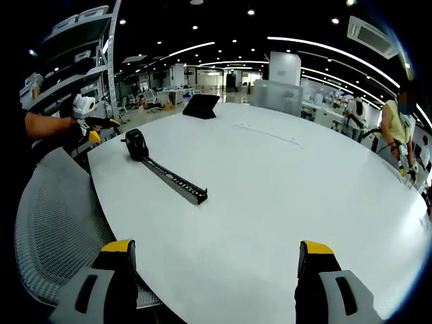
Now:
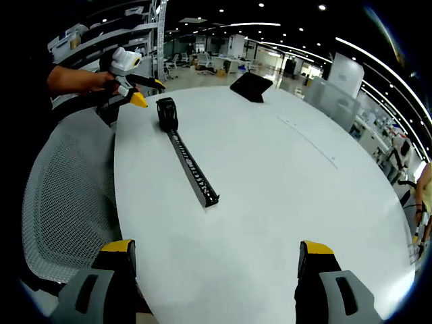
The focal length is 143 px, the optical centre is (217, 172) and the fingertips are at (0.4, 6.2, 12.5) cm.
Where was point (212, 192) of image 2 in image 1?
[199, 190]
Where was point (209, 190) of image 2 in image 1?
[196, 189]
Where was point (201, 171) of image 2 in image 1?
[183, 179]
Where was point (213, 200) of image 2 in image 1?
[202, 196]
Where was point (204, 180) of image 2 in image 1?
[188, 184]
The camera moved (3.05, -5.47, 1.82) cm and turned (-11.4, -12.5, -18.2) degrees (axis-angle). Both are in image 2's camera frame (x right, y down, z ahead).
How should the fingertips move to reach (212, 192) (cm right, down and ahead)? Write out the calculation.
Same point in image 1: (199, 190)
Lens distortion: small
Without the rotation = (199, 190) rotated by (11.4, 12.5, 18.2) degrees = (230, 160)
Shift in y = 160 - 192 = -32 px
Pixels from centre = 160 - 172 = -12 px
Depth = (focal length * move down - pixels from centre * move ahead) / shift = (143 * (-5.47) - (-12) * 1.82) / (-32) = (-782.21 - (-21.84)) / (-32) = -760.37 / (-32) = 23.8 cm
Right of the camera = (x - centre x) * depth / focal length = (212 - 217) * 23.8 / 143 = -0.8 cm
Down from the camera = (y - centre y) * depth / focal length = (192 - 172) * 23.8 / 143 = 3.3 cm
From the fingertips = (right, down, depth) - fingertips = (-0.8, 3.3, 23.8) - (0.4, 6.2, 12.5) = (-1.2, -2.9, 11.3) cm
Between the fingers? no
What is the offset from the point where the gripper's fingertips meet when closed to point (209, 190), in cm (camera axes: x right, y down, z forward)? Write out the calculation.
Same point in image 1: (196, 189)
Lens distortion: small
Without the rotation = (196, 189) rotated by (11.4, 12.5, 18.2) degrees = (227, 158)
Shift in y = 158 - 190 = -32 px
Pixels from centre = 158 - 172 = -14 px
Depth = (focal length * move down - pixels from centre * move ahead) / shift = (143 * (-5.47) - (-14) * 1.82) / (-32) = (-782.21 - (-25.48)) / (-32) = -756.73 / (-32) = 23.6 cm
Right of the camera = (x - centre x) * depth / focal length = (209 - 217) * 23.6 / 143 = -1.3 cm
Down from the camera = (y - centre y) * depth / focal length = (190 - 172) * 23.6 / 143 = 3.0 cm
From the fingertips = (right, down, depth) - fingertips = (-1.3, 3.0, 23.6) - (0.4, 6.2, 12.5) = (-1.7, -3.2, 11.1) cm
Between the fingers? no
